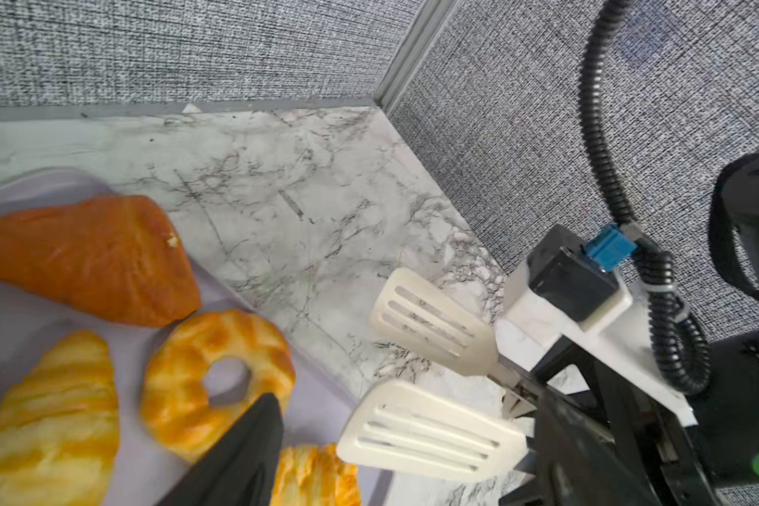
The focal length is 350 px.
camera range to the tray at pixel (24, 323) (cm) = 23.7
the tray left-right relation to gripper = left
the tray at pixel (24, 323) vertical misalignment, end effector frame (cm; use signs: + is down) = 8.1
